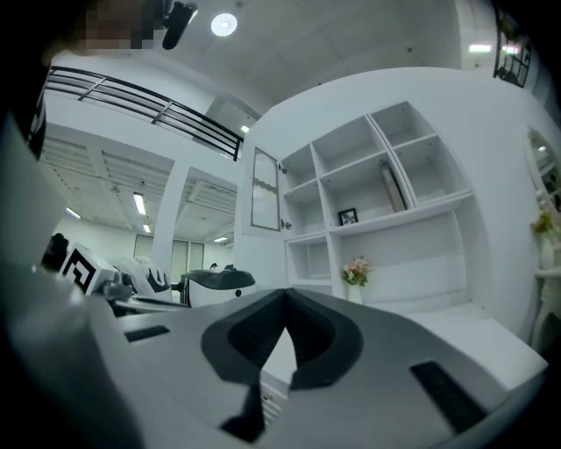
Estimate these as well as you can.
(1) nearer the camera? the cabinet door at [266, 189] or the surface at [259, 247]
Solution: the cabinet door at [266, 189]
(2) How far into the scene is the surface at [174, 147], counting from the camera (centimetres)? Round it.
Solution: 129 centimetres
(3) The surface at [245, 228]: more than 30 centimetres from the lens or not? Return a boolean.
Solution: true
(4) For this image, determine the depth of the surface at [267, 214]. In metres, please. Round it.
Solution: 0.75 metres
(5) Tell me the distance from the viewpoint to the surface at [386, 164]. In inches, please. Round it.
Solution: 22 inches
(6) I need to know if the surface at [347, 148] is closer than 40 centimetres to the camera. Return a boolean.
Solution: false
